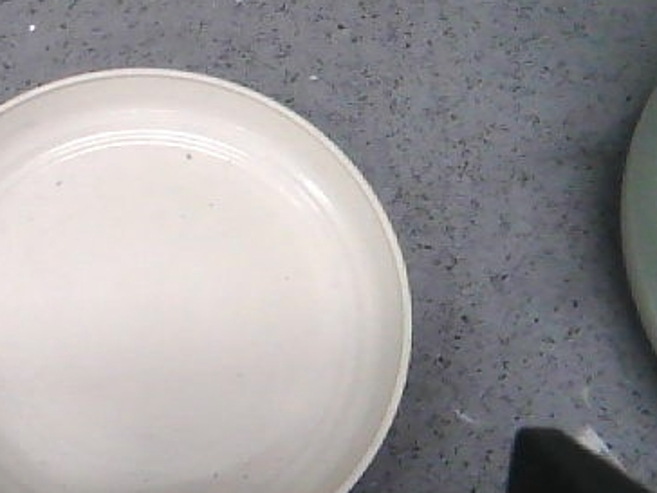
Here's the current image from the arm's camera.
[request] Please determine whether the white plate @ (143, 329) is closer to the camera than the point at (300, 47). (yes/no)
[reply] Yes
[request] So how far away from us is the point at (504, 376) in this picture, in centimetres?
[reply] Approx. 37.0 centimetres
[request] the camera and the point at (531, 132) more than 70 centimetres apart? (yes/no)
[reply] No
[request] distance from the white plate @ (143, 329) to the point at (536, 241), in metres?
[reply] Approx. 0.173 metres
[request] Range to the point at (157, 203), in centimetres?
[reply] Approx. 36.2 centimetres
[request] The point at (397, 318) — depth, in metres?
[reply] Approx. 0.341 metres
